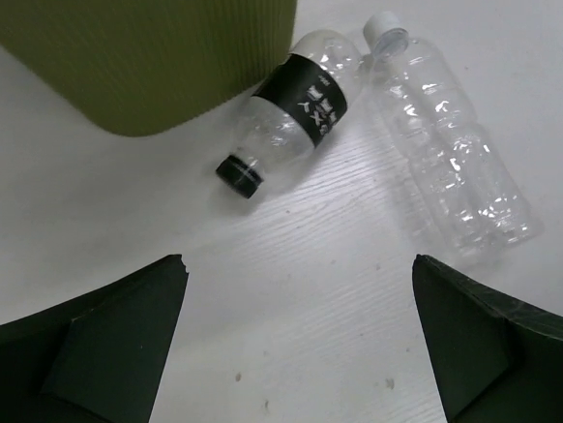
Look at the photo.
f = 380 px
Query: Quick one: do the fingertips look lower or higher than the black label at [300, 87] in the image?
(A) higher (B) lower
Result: B
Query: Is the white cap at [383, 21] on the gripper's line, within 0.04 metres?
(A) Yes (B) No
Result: B
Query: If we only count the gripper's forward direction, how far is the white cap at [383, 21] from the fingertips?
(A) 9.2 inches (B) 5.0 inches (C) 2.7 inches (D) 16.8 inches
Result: A
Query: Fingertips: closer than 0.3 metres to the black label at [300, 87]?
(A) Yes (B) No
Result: A
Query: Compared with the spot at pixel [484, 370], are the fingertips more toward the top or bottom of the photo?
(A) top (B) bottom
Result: A
